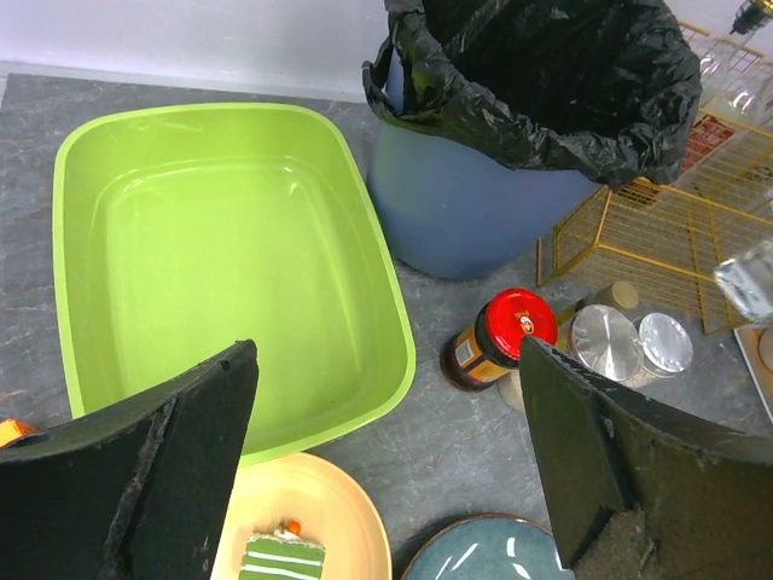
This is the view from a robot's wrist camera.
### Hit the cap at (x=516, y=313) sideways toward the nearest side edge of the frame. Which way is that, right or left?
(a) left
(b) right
(b)

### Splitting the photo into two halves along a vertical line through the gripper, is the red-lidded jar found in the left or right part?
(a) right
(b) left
(a)

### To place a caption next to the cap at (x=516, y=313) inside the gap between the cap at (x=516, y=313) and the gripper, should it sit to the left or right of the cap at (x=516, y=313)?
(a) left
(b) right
(a)

